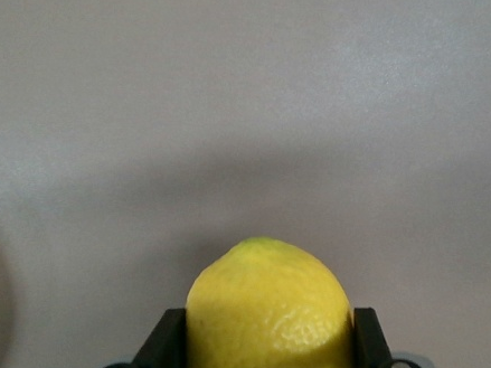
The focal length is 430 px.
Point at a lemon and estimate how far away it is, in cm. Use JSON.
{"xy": [270, 355], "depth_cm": 12.7}
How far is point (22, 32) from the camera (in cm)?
29.4
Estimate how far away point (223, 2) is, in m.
0.289
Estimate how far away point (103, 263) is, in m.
0.307
